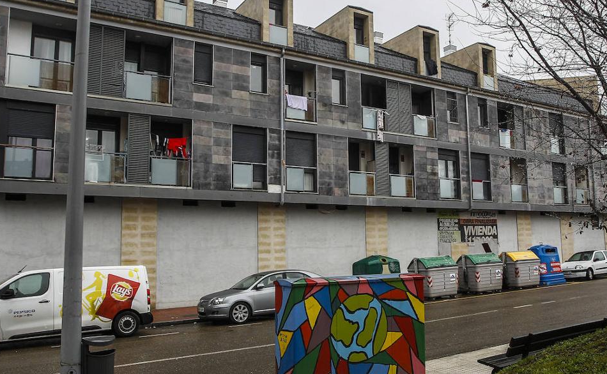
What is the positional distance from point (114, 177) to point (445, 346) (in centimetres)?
1181

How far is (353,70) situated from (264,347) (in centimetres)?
1476

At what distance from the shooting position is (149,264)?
1782 centimetres

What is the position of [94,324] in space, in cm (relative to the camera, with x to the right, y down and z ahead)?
(-484, 320, 1240)

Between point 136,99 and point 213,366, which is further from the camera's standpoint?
point 136,99

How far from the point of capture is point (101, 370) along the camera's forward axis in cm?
563

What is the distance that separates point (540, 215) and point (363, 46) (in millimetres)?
13726

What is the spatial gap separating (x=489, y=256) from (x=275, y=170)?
9580 mm

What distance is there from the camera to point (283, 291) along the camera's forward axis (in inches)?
207

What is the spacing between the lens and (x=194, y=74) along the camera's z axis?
19333 mm

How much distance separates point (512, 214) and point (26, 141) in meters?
22.2

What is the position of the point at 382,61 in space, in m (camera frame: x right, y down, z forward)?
(3.69, -5.84, 24.30)

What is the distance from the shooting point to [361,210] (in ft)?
73.6

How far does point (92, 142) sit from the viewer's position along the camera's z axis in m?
18.4

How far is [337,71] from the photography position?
2231cm

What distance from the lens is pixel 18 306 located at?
11.7m

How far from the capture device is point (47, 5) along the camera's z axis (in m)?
17.0

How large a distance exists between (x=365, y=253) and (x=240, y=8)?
1218 centimetres

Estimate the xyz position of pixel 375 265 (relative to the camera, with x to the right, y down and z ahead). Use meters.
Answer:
(2.70, 2.96, 19.38)

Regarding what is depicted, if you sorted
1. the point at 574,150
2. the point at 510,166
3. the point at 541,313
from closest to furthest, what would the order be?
the point at 574,150
the point at 541,313
the point at 510,166

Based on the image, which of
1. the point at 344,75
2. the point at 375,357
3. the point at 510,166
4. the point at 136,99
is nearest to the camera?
the point at 375,357

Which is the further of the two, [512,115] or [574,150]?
[512,115]
